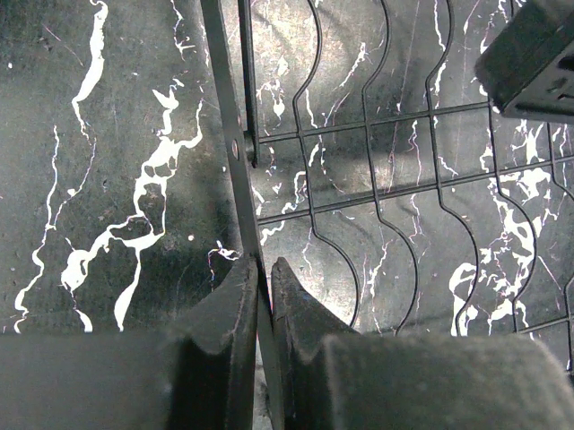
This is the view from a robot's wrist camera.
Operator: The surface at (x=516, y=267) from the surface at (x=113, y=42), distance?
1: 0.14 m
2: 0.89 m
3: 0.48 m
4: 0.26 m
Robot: 4
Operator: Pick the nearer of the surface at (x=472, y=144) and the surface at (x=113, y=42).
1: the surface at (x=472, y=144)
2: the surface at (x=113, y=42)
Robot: 2
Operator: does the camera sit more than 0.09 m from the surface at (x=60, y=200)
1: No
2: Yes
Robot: 2
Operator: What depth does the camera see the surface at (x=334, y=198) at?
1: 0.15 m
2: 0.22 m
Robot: 2
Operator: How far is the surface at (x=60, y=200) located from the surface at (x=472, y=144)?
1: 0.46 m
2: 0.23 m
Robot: 2
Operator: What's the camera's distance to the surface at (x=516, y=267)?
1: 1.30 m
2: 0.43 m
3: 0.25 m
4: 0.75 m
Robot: 3
